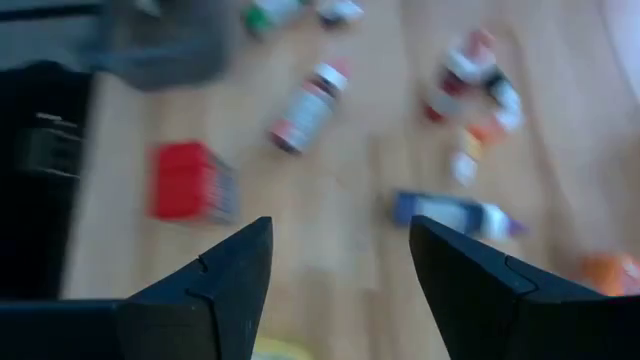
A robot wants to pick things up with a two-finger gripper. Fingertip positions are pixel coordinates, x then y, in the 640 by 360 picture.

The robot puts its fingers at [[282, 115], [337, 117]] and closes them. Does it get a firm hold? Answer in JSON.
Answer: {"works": true}

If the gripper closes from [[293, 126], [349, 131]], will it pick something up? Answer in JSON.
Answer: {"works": false, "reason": "finger_hits_object"}

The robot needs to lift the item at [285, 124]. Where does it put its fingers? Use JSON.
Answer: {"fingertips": [[275, 105], [342, 132]]}

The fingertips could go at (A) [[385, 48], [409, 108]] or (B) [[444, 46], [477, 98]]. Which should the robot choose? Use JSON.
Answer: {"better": "B", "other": "misses"}

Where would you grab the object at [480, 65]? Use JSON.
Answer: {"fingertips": [[434, 57], [494, 84]]}

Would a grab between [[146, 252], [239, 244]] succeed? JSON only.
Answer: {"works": false, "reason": "misses"}

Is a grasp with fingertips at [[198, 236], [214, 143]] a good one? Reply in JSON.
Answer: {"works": true}

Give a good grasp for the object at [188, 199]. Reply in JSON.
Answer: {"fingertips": [[146, 196], [241, 176]]}

